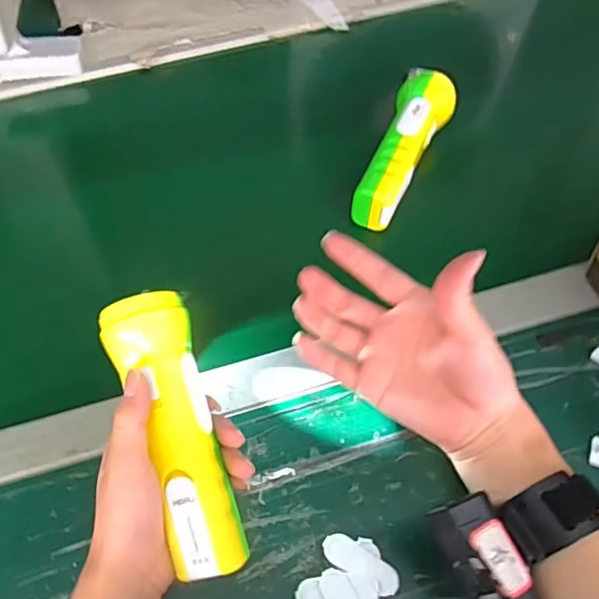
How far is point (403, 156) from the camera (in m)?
0.475
